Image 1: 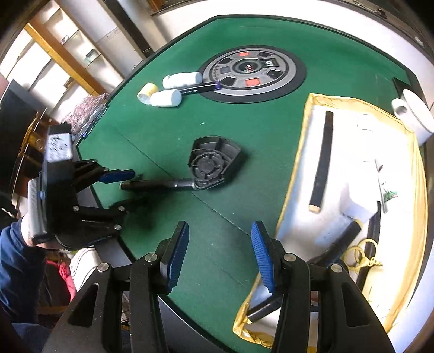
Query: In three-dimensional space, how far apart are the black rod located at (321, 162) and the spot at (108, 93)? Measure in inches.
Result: 83.1
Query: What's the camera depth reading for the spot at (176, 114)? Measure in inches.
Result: 10.8
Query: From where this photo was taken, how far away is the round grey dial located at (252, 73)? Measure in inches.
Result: 10.1
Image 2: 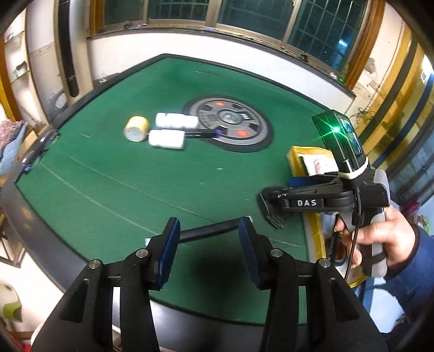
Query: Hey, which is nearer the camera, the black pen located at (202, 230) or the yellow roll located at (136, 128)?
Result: black pen
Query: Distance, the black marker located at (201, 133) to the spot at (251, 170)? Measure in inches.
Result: 4.7
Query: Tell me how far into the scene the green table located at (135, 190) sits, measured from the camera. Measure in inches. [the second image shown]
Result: 9.4
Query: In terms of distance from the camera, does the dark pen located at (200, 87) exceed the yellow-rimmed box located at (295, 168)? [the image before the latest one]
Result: yes
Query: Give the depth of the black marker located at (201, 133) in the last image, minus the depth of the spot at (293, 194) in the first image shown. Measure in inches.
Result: 5.9
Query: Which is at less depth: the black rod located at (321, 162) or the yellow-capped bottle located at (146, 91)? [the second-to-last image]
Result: black rod
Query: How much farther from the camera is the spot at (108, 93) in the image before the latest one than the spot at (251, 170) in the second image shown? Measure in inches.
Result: 43.2
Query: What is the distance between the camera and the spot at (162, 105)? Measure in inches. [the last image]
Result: 14.7
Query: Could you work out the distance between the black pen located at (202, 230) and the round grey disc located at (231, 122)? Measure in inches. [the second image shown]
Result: 10.3
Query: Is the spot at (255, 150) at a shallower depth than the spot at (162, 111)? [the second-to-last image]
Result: yes
